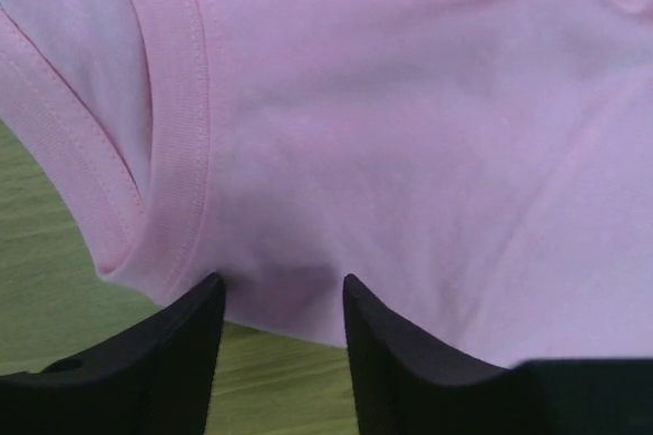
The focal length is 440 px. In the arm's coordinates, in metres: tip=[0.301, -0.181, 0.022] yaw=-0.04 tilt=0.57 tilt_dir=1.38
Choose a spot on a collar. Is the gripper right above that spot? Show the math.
Collar: at (179, 124)
Going straight down, the gripper lands at: (279, 275)
Error right in the picture ≈ -0.030 m
Error up in the picture ≈ 0.053 m
Picture right, in the arm's axes = (cos(yaw), sin(yaw)) = (cos(-0.04), sin(-0.04)) = (0.999, -0.040)
Picture up, in the arm's axes = (-sin(yaw), cos(yaw)) = (0.040, 0.999)
Move = error right × picture right + error up × picture up = -0.030 × (0.999, -0.040) + 0.053 × (0.040, 0.999) = (-0.028, 0.054) m
Goal = tip + move = (0.301, -0.181) + (-0.028, 0.054) = (0.273, -0.127) m
Length of the move = √((-0.028)² + 0.054²) = 0.061 m
Lined up (within 0.02 m)? 0.061 ≥ 0.02, so no
